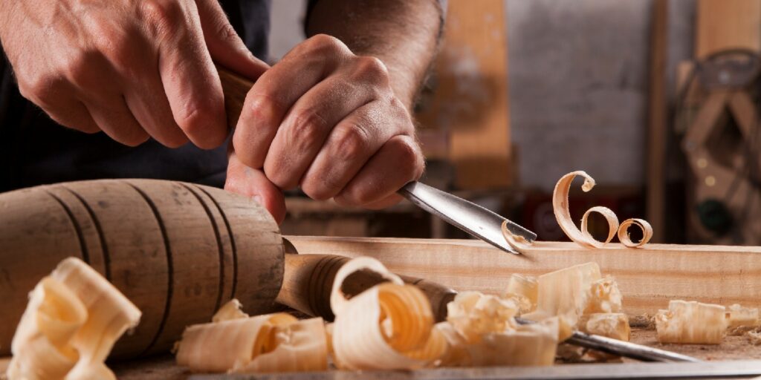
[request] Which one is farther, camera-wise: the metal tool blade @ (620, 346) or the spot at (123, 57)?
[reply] the spot at (123, 57)
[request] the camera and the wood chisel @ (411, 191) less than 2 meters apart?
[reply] yes
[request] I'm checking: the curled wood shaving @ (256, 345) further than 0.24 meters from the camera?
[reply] yes
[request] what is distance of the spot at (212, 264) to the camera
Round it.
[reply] 0.57 meters
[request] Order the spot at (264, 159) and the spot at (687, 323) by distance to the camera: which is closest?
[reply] the spot at (687, 323)
